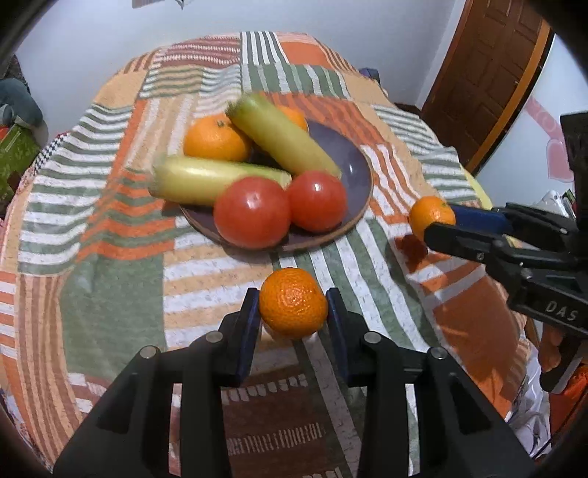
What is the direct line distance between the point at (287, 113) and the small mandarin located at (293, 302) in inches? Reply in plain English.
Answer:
Roughly 7.4 inches.
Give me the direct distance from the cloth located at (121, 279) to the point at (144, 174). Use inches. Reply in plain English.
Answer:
Roughly 5.0 inches.
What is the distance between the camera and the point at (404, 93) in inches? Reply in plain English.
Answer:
It's 62.0 inches away.
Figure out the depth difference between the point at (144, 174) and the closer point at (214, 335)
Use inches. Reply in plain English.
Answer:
Roughly 5.0 inches.
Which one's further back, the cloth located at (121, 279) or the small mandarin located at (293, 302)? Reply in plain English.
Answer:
The cloth is farther.
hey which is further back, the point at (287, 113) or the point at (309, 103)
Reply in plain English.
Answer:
I think the point at (309, 103).
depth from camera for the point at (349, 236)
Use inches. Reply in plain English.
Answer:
I'd say 7.2 inches.
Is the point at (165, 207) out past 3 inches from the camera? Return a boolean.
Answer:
true
